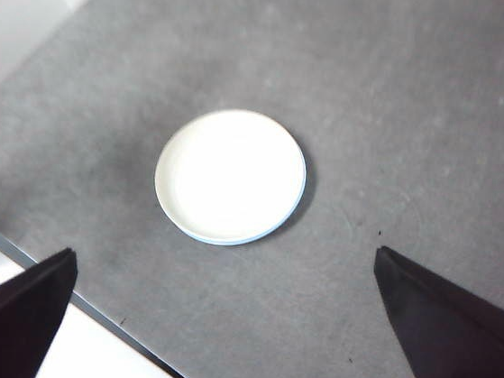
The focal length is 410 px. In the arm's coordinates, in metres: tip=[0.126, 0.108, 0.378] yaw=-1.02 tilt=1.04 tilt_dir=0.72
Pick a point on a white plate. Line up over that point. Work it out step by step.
White plate: at (231, 175)
Going straight down, the gripper lands: below the image
Gap right in the image ≈ -0.087 m
Gap up in the image ≈ 0.274 m
Image right, in the arm's axes = (cos(yaw), sin(yaw)) = (cos(-1.02), sin(-1.02)) = (0.523, -0.852)
Image up, in the arm's axes = (-sin(yaw), cos(yaw)) = (0.852, 0.523)
Move = gap right × image right + gap up × image up = -0.087 × (0.523, -0.852) + 0.274 × (0.852, 0.523) = (0.188, 0.217) m
New position = tip + move = (0.126, 0.108) + (0.188, 0.217) = (0.314, 0.325) m
Distance to move = √(0.188² + 0.217²) = 0.287 m
Lined up before moving (within 0.02 m)? 0.287 ≥ 0.02, so no
